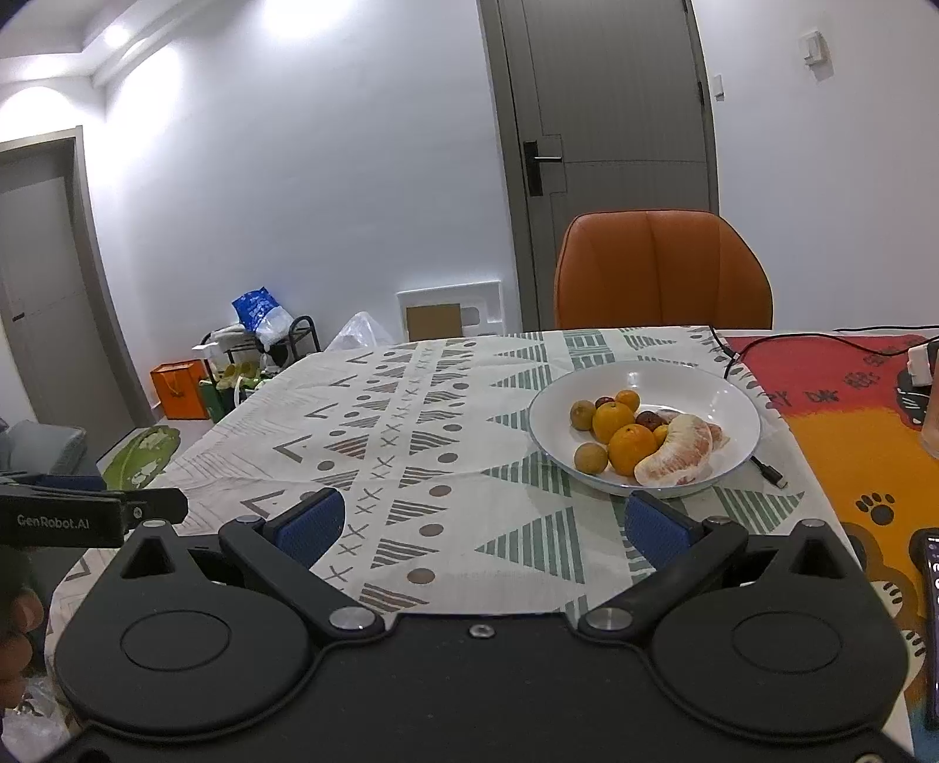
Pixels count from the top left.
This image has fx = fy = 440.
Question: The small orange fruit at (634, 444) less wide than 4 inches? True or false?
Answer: true

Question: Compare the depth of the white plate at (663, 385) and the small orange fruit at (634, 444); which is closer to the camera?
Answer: the small orange fruit

